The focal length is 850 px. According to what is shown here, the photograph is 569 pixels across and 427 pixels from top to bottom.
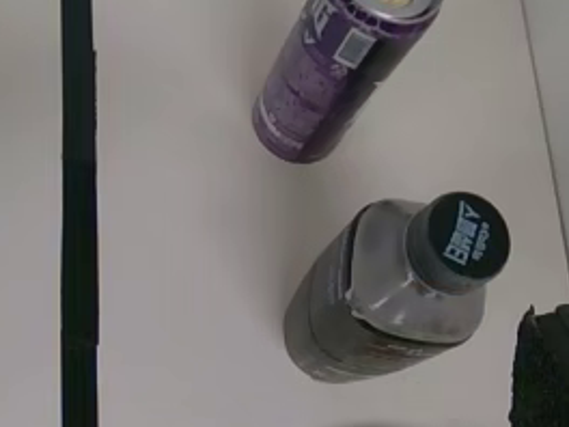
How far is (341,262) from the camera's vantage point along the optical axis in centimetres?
38.8

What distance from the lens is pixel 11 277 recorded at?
0.447 m

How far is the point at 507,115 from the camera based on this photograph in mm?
582

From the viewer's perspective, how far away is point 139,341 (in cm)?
45.4

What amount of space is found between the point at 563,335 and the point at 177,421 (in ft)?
1.196

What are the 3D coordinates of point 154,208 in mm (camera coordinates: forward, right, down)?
(485, -74, -2)

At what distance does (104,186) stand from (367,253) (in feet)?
0.584

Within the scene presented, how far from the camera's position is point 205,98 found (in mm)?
520

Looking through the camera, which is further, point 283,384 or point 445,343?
point 283,384

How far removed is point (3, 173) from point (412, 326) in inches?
9.58

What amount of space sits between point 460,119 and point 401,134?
46 millimetres

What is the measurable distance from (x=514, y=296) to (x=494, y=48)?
0.180 metres

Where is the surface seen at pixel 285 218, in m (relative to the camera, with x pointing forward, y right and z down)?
(0.505, 0.001, 0.004)

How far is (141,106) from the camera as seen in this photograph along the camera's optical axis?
0.506 metres

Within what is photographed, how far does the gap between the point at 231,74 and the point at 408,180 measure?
128 millimetres

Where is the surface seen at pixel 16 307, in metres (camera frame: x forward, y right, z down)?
(0.442, -0.141, 0.050)

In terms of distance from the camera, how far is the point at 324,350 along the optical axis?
1.392ft

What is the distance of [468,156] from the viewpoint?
1.840 ft

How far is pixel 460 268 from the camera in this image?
0.337m
